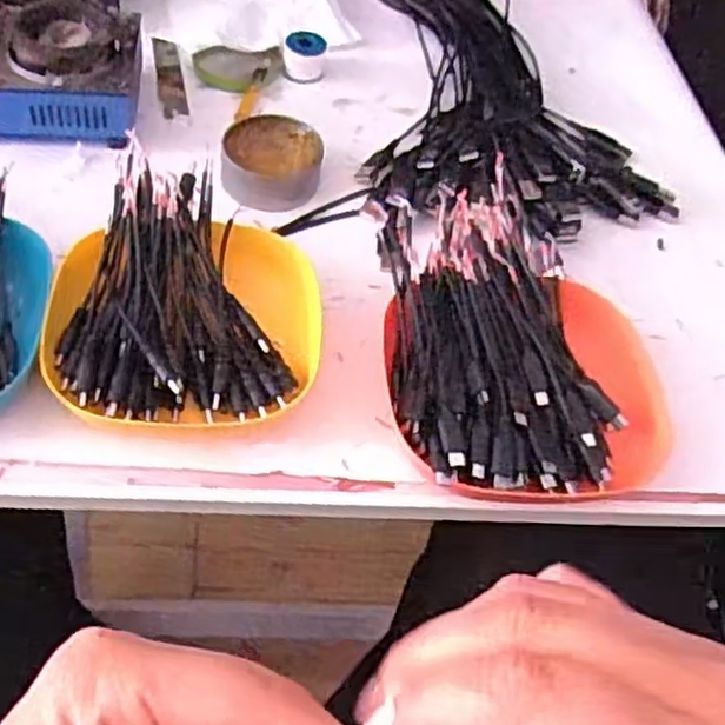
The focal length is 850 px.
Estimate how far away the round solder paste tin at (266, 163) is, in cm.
54.4
